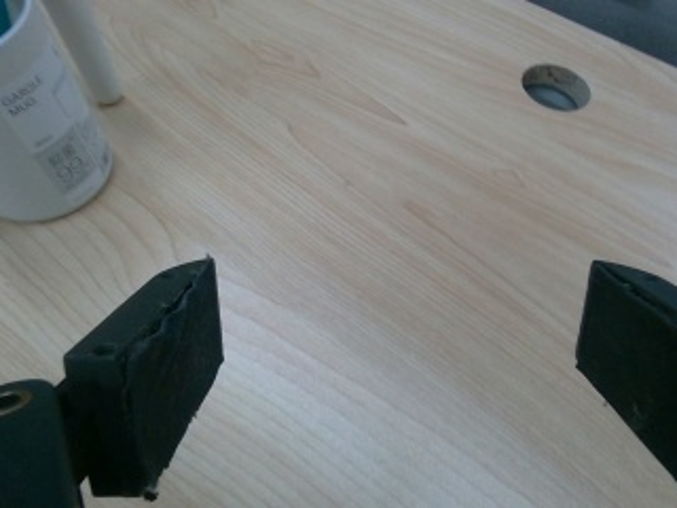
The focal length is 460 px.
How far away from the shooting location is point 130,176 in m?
0.27

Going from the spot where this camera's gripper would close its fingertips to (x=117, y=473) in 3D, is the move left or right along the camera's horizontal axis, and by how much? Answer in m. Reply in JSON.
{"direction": "left", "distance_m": 0.046}

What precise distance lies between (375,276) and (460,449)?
9.1cm

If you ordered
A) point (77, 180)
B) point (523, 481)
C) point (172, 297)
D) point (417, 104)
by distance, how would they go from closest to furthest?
1. point (172, 297)
2. point (523, 481)
3. point (77, 180)
4. point (417, 104)

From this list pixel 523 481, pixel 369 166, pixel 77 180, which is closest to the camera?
pixel 523 481

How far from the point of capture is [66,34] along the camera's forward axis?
0.26 metres

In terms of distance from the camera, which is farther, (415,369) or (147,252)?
(147,252)

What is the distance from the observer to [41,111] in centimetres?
20.3

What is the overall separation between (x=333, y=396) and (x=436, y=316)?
65 mm

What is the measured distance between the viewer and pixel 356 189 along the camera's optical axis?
0.27 metres

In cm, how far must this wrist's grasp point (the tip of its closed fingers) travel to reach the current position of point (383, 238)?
14.1

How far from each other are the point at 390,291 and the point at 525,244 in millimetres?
83

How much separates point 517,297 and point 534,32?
236 mm

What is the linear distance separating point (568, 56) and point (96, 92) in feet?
1.09

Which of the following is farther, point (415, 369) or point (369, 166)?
point (369, 166)

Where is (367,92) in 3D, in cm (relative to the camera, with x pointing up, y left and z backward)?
(11.0, -2.0, -31.1)

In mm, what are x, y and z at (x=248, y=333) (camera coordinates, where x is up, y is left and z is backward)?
(-38, 43, -222)

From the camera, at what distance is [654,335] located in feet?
0.24

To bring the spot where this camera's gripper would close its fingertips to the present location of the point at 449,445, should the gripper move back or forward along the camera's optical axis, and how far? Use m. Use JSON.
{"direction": "forward", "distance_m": 0.086}

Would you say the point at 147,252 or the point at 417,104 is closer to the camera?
the point at 147,252

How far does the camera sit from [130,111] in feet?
0.96

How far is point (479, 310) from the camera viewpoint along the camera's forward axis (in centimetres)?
23.1

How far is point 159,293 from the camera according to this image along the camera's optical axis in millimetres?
82

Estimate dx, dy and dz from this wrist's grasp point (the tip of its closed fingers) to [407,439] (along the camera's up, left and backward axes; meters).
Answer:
(-0.074, -0.016, -0.087)

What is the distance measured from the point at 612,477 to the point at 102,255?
0.26 m

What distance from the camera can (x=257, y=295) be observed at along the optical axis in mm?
232

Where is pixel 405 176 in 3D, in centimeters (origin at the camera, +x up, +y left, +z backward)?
(4.6, -4.0, -27.4)
